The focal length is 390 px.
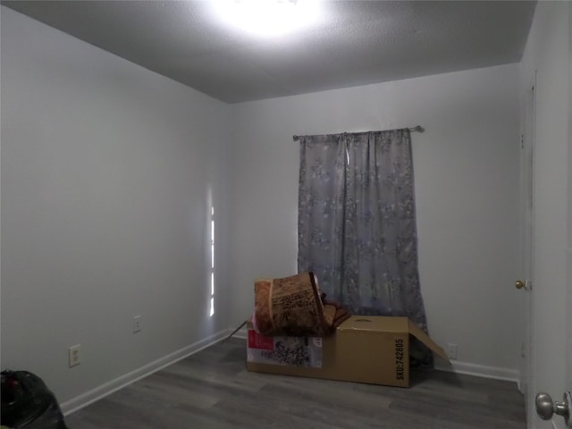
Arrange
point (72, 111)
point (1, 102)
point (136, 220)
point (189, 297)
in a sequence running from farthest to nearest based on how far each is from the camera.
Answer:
1. point (189, 297)
2. point (136, 220)
3. point (72, 111)
4. point (1, 102)

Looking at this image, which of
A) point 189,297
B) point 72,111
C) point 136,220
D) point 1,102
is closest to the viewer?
point 1,102

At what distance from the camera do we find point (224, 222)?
13.3 feet

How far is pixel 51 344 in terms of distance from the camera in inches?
94.2

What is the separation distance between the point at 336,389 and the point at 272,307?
2.44 ft

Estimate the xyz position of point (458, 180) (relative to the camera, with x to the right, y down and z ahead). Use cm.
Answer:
(139, -27, 316)

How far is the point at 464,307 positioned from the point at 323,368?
1.23 m

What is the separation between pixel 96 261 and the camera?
2686mm

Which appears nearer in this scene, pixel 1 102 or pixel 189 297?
pixel 1 102

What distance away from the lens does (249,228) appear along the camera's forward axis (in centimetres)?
400

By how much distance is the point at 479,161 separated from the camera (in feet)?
10.1

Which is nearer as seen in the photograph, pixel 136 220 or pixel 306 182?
pixel 136 220

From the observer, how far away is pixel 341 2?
209cm

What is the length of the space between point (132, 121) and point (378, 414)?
2687 mm

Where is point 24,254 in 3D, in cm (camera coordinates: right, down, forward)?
(-150, 23, 225)

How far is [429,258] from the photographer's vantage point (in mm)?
3232

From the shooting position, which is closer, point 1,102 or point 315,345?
point 1,102

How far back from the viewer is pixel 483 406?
259 cm

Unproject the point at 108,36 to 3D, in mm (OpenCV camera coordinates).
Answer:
(-1139, -1145, 2523)

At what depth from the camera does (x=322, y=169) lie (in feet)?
11.8

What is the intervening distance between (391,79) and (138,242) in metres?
2.47

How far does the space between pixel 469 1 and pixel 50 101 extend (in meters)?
2.47

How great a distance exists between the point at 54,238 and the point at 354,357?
2.21m
